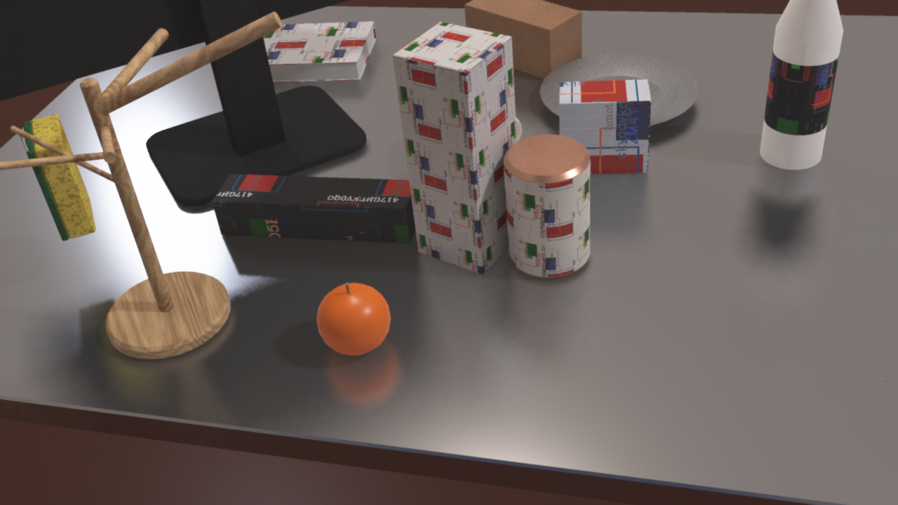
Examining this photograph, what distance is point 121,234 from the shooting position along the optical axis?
98.6cm

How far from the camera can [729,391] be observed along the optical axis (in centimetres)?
74.7

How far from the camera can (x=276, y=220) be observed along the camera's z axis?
945mm

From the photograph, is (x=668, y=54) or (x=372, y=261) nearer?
(x=372, y=261)

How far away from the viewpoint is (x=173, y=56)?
51.61 inches

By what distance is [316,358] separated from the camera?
0.82 meters

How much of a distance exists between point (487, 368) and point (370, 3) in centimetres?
287.8

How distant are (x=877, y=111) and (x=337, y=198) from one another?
58.8 cm

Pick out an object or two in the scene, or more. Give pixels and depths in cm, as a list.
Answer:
- can [548, 205]: 82.0 cm
- box [458, 140]: 80.7 cm

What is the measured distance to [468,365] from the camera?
0.79 meters

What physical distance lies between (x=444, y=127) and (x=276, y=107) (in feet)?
1.04

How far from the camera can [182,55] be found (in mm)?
1312

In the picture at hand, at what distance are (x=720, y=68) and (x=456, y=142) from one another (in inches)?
19.08

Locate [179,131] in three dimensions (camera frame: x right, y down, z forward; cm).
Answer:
(-31.1, -14.0, 112.5)

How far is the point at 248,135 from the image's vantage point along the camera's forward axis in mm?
1060

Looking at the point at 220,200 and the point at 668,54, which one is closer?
the point at 220,200

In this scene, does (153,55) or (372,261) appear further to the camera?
(153,55)

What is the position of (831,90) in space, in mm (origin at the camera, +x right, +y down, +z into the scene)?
(367, -155, 933)
